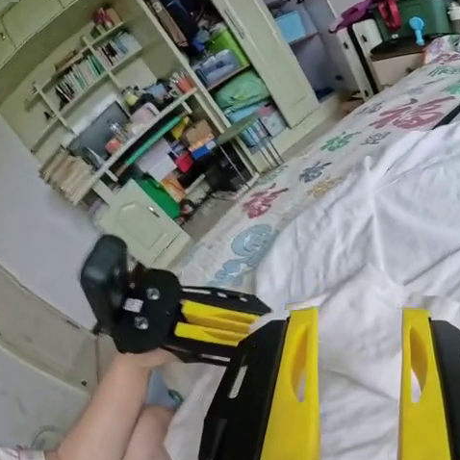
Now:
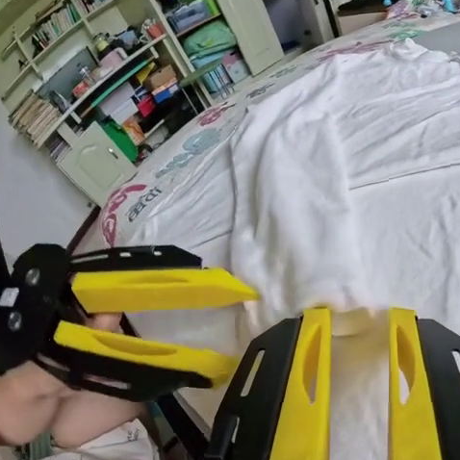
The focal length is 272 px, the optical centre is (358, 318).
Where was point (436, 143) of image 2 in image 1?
out of view
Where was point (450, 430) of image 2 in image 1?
on the gripper
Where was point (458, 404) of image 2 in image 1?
on the gripper
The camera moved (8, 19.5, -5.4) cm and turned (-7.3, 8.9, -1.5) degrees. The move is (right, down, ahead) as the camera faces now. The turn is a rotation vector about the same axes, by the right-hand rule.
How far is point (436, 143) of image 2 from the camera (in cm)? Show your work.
Same point in image 1: out of view, so can't triangulate
Estimated depth ~ 24.3 cm
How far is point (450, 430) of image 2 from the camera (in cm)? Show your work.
Same point in image 1: it moves with the camera, so can't triangulate
Estimated depth ~ 6.8 cm
